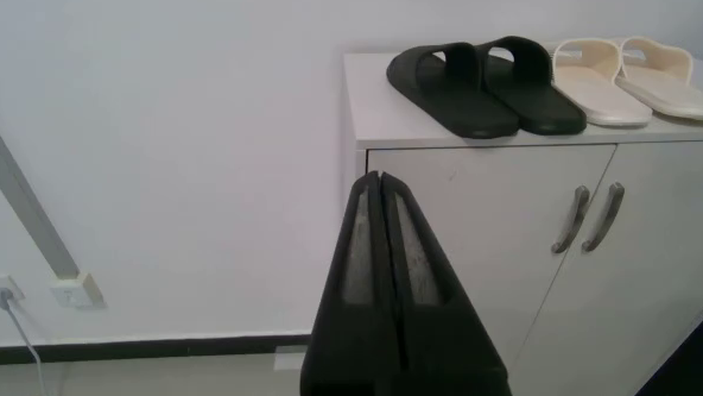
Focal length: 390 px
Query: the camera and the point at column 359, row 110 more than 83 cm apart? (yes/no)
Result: no
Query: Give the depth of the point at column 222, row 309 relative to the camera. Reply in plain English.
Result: 84.6 cm, roughly.
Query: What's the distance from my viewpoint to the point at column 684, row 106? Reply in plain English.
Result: Roughly 36.7 cm.
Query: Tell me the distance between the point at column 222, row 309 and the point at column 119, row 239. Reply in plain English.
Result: About 26.2 cm.
